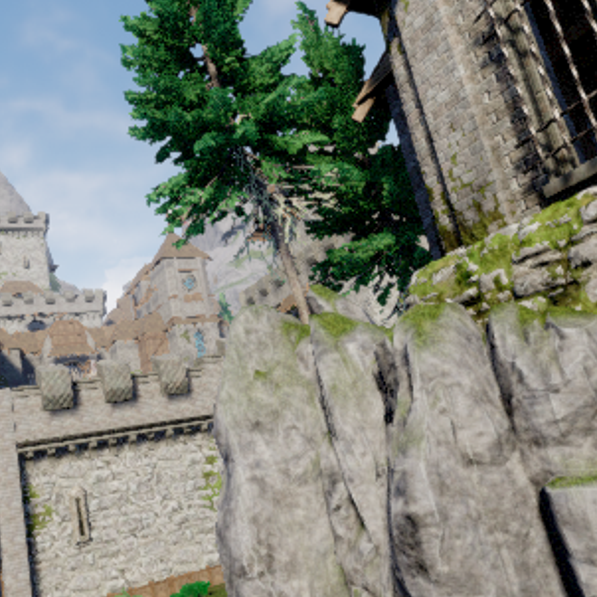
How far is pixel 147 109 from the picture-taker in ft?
48.8

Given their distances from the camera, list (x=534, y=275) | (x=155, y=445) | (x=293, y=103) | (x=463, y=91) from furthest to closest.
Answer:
(x=155, y=445)
(x=293, y=103)
(x=463, y=91)
(x=534, y=275)

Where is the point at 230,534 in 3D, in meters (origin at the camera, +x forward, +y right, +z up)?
(10.03, -1.12, -3.78)

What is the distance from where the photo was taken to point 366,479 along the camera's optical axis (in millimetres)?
9421

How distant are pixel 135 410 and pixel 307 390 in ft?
69.9

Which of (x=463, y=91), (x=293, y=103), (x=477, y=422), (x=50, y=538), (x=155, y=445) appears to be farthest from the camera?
(x=155, y=445)

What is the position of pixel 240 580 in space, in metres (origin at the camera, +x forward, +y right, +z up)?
(9.55, -0.92, -4.28)

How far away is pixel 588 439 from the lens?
7328 millimetres

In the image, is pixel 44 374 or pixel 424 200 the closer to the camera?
pixel 424 200

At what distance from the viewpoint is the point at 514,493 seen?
7.56m

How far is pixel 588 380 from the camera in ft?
24.4

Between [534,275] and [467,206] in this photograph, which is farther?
[467,206]

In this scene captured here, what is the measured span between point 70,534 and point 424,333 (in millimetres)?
25024

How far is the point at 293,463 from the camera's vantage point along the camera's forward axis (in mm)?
10777

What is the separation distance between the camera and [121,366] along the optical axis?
30.9 m

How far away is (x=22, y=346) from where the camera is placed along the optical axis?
239 ft

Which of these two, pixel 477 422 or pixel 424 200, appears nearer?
pixel 477 422

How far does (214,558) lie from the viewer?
31455 mm

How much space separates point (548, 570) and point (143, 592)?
26105mm

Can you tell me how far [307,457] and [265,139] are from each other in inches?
354

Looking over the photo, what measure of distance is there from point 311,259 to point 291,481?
4841 centimetres

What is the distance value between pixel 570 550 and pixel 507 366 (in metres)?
2.16

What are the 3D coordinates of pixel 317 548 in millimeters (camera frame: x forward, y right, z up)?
(9791, 249, -3851)
